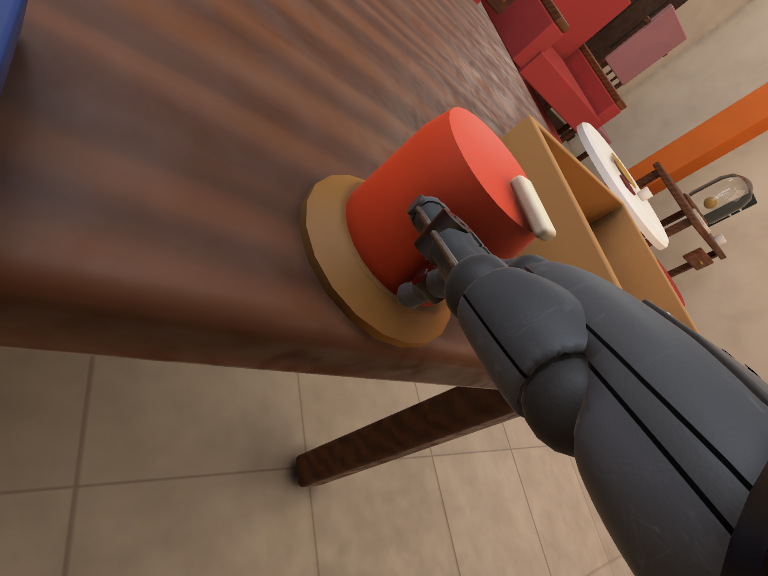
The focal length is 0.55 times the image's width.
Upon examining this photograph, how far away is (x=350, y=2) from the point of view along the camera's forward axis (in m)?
0.39

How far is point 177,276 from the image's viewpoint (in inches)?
5.65

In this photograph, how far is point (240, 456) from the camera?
3.003 ft

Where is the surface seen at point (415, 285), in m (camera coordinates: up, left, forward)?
(0.001, -0.013, 0.174)

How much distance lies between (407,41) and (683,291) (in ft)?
18.00

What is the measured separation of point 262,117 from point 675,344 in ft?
0.67

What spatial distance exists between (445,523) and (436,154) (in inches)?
50.27

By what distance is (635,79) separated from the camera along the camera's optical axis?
18.346 ft

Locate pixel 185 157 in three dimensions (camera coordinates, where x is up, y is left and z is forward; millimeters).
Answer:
(51, 77, 170)

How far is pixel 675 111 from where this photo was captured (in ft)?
17.28

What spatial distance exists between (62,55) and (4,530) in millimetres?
778

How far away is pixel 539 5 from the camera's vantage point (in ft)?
8.92

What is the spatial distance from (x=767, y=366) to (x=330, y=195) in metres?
5.52

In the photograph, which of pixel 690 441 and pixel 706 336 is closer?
pixel 690 441

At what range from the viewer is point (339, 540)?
0.98 metres

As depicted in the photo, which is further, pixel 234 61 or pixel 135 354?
pixel 234 61

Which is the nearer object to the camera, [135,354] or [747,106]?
[135,354]

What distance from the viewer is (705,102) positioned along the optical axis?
5.05 meters

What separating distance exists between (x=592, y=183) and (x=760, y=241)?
539.0 centimetres

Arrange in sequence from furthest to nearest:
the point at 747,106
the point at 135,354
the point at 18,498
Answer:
the point at 747,106, the point at 18,498, the point at 135,354

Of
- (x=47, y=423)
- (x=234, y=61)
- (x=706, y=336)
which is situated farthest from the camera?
(x=706, y=336)

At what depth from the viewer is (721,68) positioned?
197.03 inches

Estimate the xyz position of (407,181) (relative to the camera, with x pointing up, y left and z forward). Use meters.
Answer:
(0.042, -0.009, 0.173)
